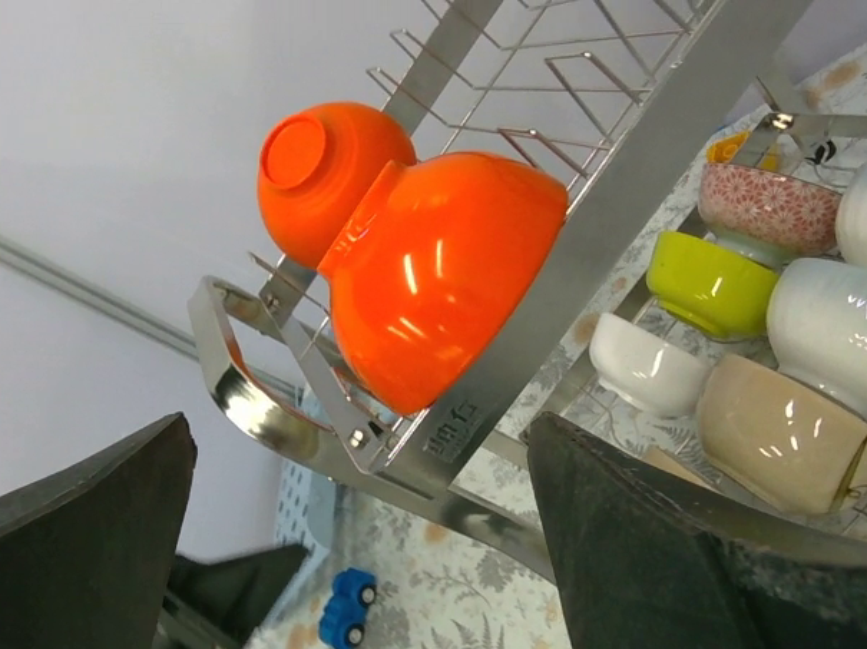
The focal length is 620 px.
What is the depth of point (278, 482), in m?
1.123
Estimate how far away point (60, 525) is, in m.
0.085
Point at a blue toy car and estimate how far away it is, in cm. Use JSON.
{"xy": [354, 586], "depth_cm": 74.9}
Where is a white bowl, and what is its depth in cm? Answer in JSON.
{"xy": [864, 335], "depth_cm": 33.4}
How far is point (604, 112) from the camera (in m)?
0.677
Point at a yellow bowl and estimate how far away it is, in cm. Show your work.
Location: (708, 285)
Edges: (697, 328), (723, 248)
Size in the image = √((723 − 697)² + (328 − 248)²) = 84 px
True size ≈ 6.3 cm
Depth = focal length × true size / size in the image = 620 × 6.3 / 84 = 46.5 cm
